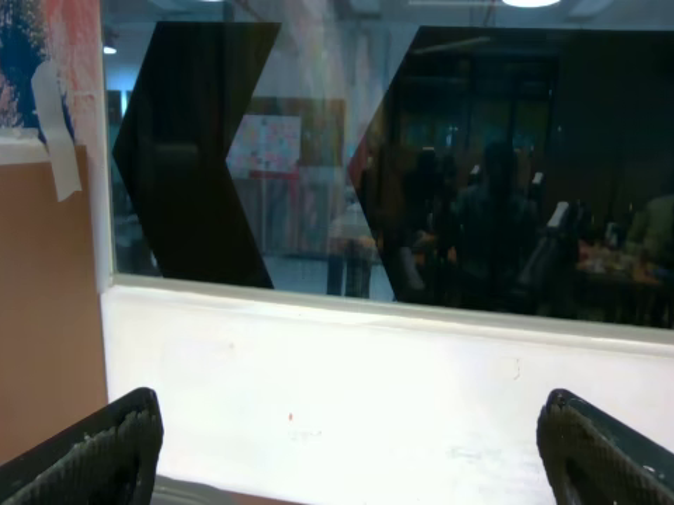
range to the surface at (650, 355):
0.645 m
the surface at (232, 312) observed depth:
0.759 m
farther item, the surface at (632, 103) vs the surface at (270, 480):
The surface at (270, 480)
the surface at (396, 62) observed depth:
0.651 m
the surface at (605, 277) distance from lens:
0.651 m
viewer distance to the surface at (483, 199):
0.664 m
